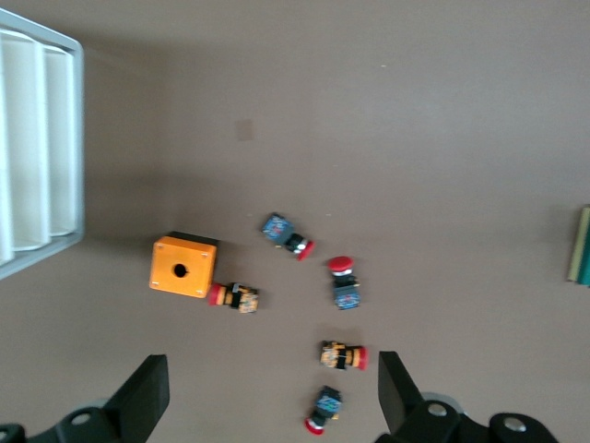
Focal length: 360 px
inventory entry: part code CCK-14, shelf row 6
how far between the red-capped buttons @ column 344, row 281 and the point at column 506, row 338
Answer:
30.8 cm
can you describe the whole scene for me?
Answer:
the camera looks down on a plain greyish-brown surface where five small items with red ends are scattered around the middle, one of them right by an orange box-like object with a dark hole. a pale ridged tray is cut off at the upper left, and a bit of something teal and yellowish pokes in at the right edge. two black gripper fingers come in from the bottom.
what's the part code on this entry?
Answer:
the part code is CCK-14.
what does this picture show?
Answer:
a top-down view of a plain greyish-brown surface with several small red-ended items, an orange block-like object and a pale tray, with black gripper fingers at the bottom.
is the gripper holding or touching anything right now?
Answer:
no, nothing
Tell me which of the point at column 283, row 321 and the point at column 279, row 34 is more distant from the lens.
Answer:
the point at column 283, row 321
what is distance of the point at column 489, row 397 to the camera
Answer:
63.3 cm
